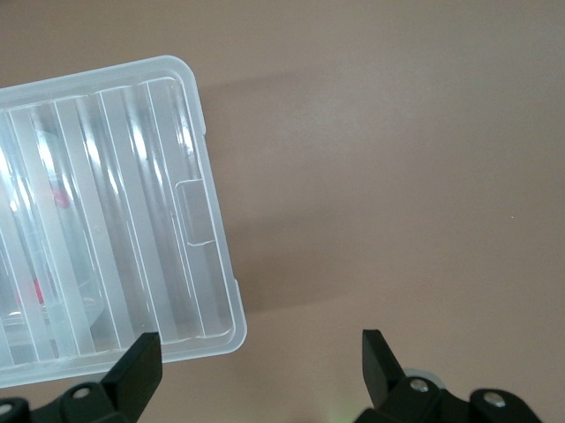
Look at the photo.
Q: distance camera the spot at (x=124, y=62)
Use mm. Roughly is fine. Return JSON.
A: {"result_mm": 586}
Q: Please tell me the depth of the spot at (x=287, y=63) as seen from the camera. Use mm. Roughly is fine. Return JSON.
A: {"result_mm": 579}
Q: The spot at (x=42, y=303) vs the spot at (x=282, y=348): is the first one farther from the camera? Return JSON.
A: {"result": false}
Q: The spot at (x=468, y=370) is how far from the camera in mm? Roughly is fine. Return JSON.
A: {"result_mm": 658}
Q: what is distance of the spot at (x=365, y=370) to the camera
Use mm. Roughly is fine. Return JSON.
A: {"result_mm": 142}
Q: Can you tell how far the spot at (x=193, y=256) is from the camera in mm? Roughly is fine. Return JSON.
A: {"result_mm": 470}
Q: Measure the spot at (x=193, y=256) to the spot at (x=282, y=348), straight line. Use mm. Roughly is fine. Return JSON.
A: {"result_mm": 305}
